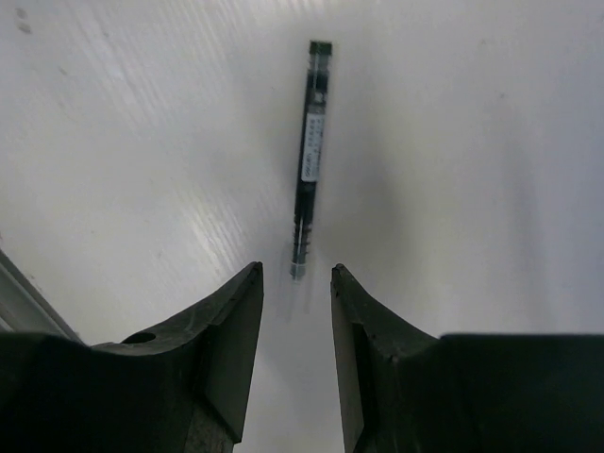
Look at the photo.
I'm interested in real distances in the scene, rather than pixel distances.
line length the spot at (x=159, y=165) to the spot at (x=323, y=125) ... 7.8 cm
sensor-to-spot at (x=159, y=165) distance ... 17.2 cm
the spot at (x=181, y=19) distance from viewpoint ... 14.6 cm
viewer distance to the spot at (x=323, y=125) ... 16.4 cm
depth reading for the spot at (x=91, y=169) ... 17.3 cm
